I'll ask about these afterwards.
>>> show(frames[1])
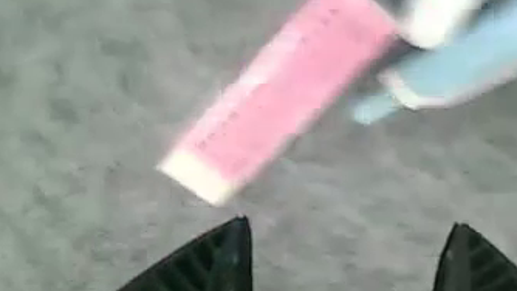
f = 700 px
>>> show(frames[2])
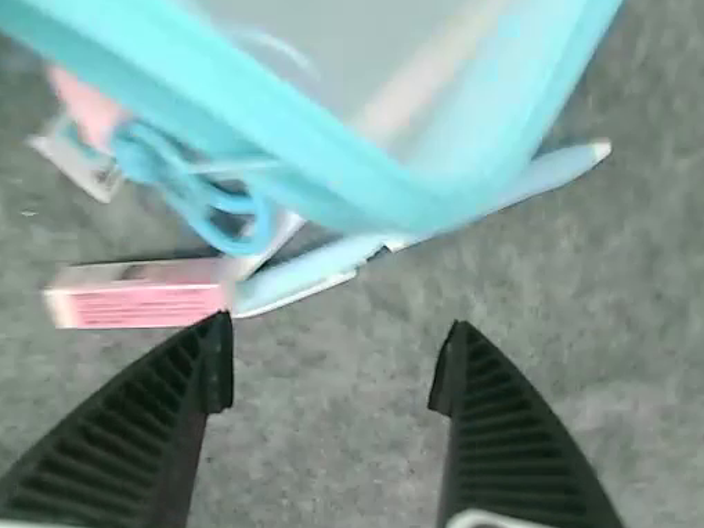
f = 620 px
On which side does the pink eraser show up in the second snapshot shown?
Left.
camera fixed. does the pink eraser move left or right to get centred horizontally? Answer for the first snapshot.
Left.
